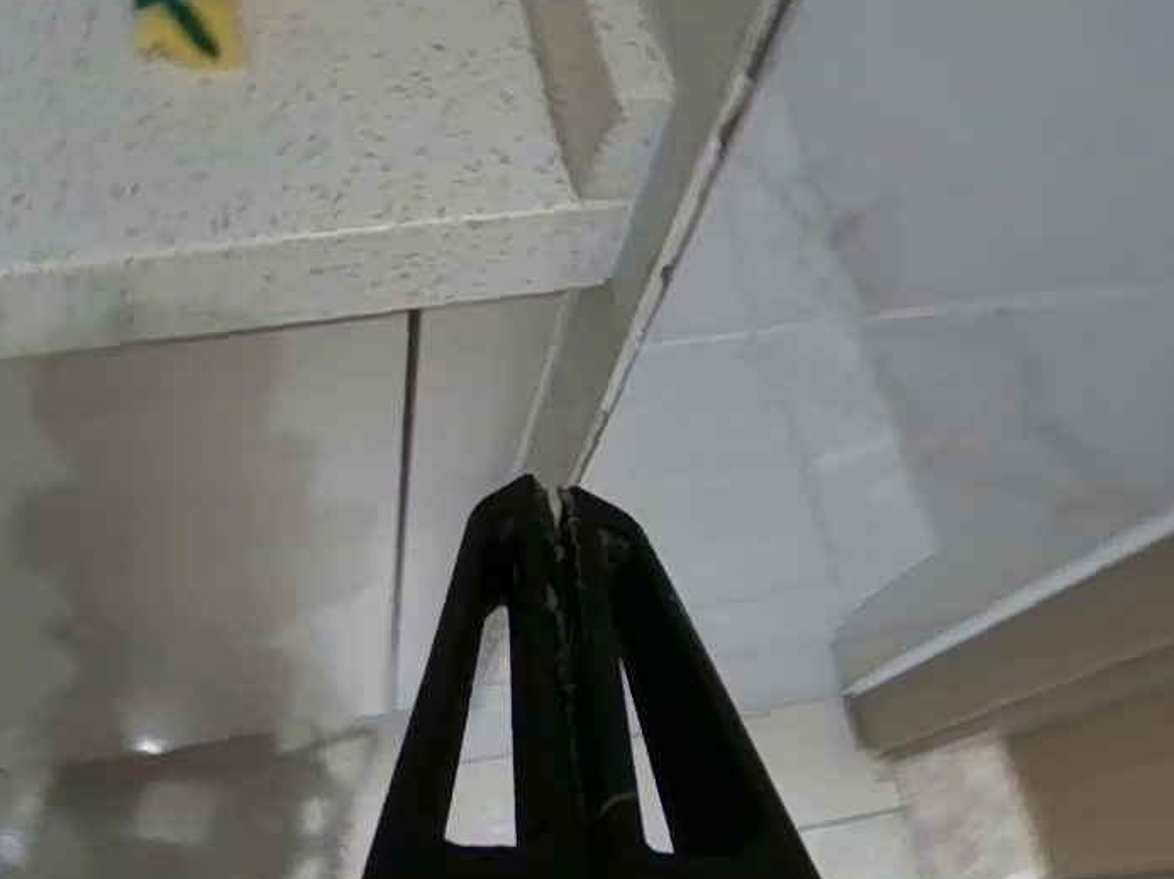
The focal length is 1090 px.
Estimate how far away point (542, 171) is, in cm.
30.0
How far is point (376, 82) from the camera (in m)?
0.30
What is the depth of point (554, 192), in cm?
29.9
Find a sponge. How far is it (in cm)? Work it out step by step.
Position in the image: (193, 43)
Opposite edges: (138, 11), (238, 11)
Size in pixels = 238 - 138 = 100 px
True size ≈ 2.7 cm
Depth = focal length · true size / size in pixels = 1090 · 2.7 / 100 = 29.4 cm
